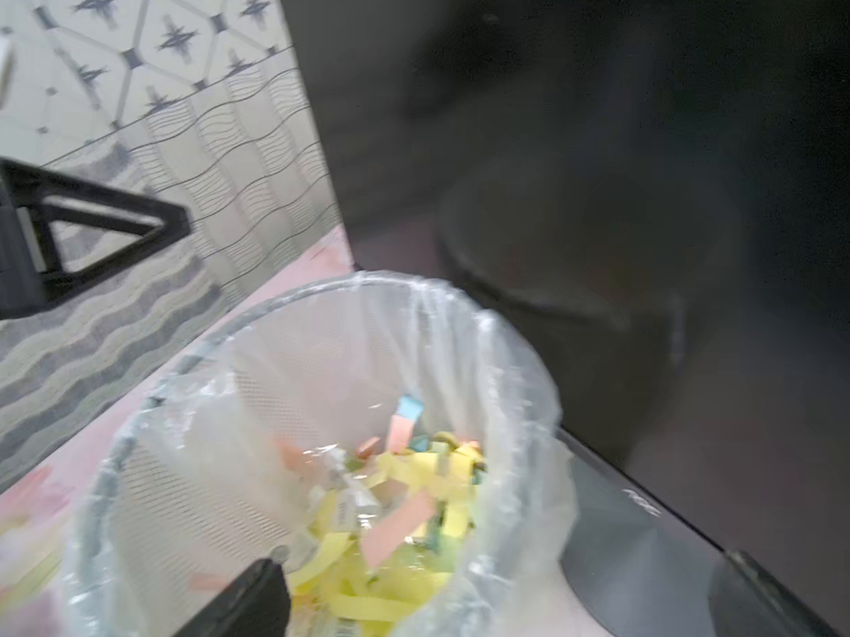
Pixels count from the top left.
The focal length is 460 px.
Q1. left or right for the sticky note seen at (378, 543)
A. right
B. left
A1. B.

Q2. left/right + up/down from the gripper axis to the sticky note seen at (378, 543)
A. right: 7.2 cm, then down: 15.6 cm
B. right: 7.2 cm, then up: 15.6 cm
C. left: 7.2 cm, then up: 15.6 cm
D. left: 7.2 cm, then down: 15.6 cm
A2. D.

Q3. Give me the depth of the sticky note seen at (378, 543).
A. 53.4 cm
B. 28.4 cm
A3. B.

